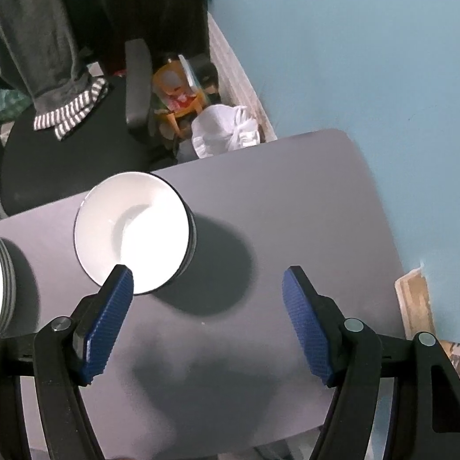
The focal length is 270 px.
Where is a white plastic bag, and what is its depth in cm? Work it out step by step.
Pixel: (223, 128)
Edge pixels: (192, 135), (255, 119)
Size in pixels = √((255 - 192)² + (135 - 119)²) = 65 px
Real size ≈ 19.5 cm
Depth = focal length · real size / size in pixels = 270 · 19.5 / 65 = 81.0 cm
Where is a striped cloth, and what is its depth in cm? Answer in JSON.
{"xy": [69, 116], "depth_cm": 64.8}
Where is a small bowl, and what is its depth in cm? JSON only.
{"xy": [132, 220], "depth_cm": 29.5}
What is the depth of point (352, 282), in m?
0.297
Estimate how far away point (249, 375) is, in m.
0.270
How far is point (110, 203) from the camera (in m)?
0.275
